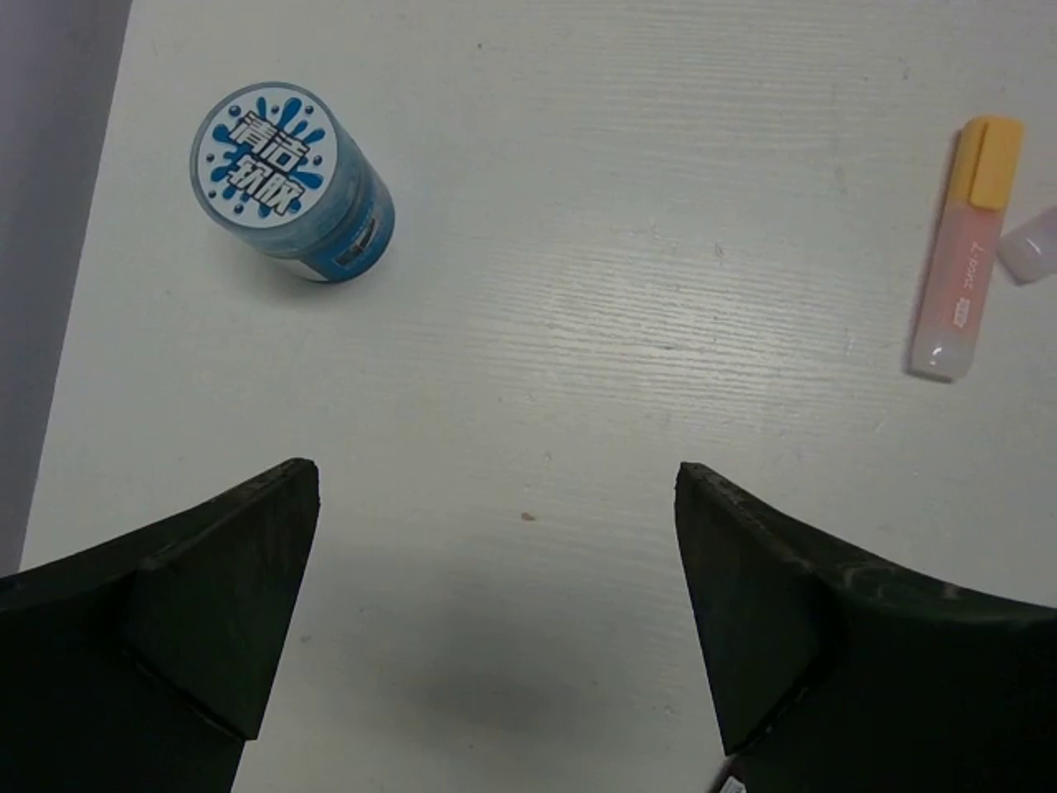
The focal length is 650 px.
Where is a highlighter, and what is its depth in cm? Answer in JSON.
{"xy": [988, 144], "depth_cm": 28.0}
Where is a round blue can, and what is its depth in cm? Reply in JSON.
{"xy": [281, 174], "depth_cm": 25.3}
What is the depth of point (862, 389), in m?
0.289
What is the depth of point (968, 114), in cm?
29.5
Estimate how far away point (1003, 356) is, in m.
0.284
